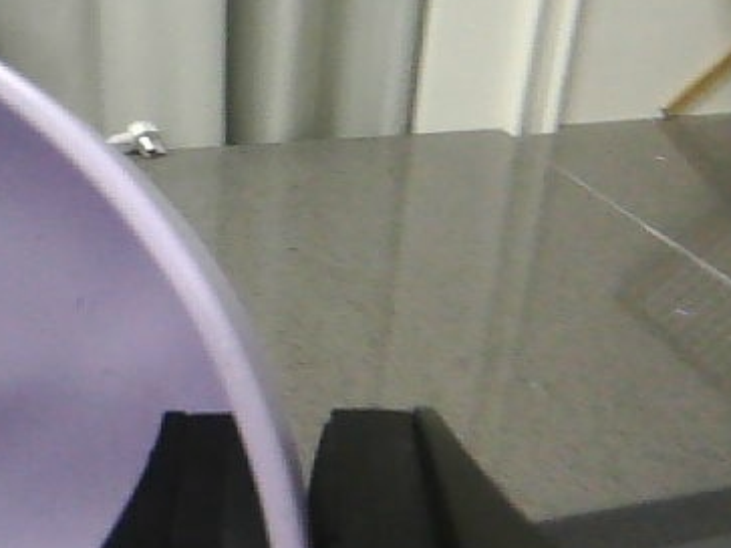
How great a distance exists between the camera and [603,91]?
1250 millimetres

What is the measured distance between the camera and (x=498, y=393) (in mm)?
718

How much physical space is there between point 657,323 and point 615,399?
0.417 ft

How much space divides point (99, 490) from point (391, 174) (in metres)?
0.944

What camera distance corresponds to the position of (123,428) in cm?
14.0

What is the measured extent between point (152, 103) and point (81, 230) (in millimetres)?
976

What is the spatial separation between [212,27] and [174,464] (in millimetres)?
994

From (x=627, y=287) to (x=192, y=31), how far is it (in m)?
0.516

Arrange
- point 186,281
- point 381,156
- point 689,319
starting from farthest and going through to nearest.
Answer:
1. point 381,156
2. point 689,319
3. point 186,281

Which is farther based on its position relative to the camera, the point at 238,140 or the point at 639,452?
the point at 238,140

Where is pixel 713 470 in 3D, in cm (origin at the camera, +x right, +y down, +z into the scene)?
(21.7, 12.2, 65.3)

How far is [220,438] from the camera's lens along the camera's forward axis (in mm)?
105

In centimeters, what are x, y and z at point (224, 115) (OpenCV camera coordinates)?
(-15.7, -17.7, 109.8)

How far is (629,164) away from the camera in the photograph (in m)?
1.130

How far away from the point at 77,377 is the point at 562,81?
1.127m

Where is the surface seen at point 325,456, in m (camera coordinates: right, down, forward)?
(-0.004, 0.019, 0.106)

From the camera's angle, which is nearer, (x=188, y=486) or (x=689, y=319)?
(x=188, y=486)

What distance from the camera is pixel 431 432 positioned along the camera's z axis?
10.9cm

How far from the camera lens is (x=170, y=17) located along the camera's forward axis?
1.029 m

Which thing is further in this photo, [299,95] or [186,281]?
[299,95]

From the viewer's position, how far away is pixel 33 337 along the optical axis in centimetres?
13.8

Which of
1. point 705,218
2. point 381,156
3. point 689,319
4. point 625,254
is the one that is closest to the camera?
point 689,319

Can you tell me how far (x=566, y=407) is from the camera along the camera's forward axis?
70.8 cm
